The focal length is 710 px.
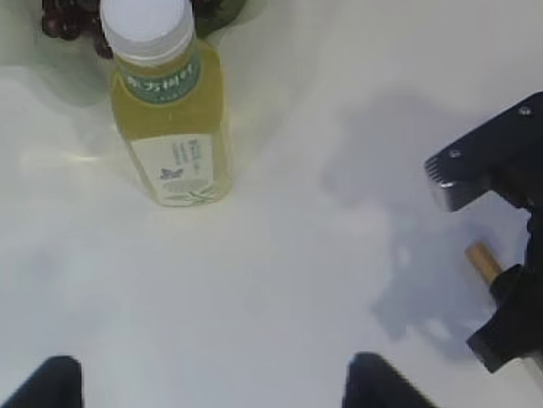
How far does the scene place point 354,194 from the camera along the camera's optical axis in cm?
49.8

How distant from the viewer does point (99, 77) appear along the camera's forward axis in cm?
50.4

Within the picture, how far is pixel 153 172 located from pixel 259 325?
126mm

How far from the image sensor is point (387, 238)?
0.489 meters

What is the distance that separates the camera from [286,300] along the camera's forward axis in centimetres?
47.4

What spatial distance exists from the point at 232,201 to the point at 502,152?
0.196m

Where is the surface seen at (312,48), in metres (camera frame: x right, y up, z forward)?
(0.029, 0.113, 0.532)

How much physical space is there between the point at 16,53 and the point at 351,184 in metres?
0.247

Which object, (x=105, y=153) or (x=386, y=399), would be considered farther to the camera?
(x=105, y=153)

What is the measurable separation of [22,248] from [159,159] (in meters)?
0.148

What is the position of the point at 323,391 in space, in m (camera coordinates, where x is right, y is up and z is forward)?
(0.033, -0.118, 0.458)

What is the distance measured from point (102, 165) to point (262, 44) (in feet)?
0.486

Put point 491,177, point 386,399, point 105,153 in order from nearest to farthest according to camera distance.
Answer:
point 386,399 → point 491,177 → point 105,153

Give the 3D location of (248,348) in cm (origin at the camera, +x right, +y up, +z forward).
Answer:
(-1.5, -9.4, 46.5)

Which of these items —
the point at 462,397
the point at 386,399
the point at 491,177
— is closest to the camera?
the point at 386,399

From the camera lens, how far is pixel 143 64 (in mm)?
319

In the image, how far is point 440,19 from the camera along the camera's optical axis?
21.23 inches

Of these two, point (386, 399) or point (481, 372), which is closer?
point (386, 399)

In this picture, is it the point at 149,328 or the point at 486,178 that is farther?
the point at 149,328

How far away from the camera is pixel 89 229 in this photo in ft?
1.600

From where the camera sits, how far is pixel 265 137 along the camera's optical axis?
510 millimetres

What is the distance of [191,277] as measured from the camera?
0.479 m

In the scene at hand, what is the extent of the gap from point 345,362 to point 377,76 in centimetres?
20.4
